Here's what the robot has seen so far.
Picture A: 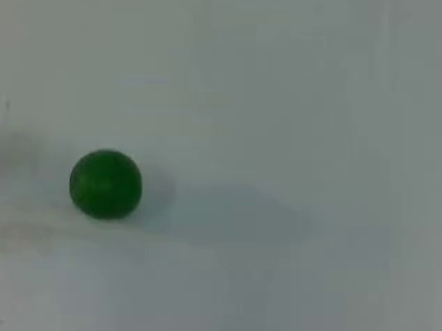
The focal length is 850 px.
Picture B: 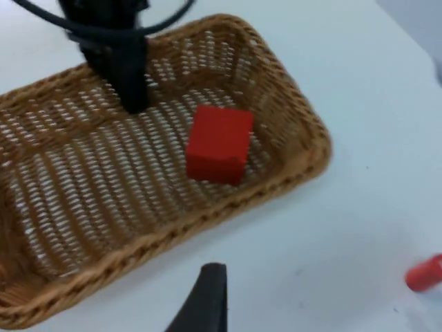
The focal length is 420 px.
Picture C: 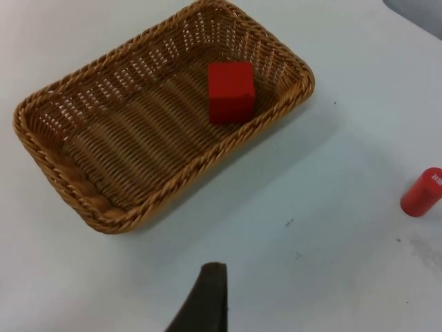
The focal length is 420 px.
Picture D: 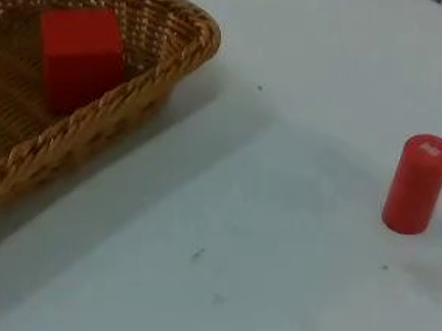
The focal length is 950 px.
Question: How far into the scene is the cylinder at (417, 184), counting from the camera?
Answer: Seen from the camera, the cylinder at (417, 184) lies at a depth of 57.7 cm.

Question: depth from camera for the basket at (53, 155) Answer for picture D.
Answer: The depth at the basket at (53, 155) is 55.9 cm.

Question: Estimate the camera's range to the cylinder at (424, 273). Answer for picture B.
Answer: The camera is separated from the cylinder at (424, 273) by 45.1 cm.

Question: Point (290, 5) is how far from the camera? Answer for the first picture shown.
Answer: The camera is separated from point (290, 5) by 63.8 cm.

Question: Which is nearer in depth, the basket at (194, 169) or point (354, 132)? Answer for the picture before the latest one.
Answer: The basket at (194, 169) and point (354, 132) differ in depth, and the closer of them is the basket at (194, 169).

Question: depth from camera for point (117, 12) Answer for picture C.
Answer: Point (117, 12) lies at roughly 60.8 cm from the camera.

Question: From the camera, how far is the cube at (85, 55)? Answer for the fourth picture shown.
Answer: The estimated depth of the cube at (85, 55) from the camera is 60.6 cm.

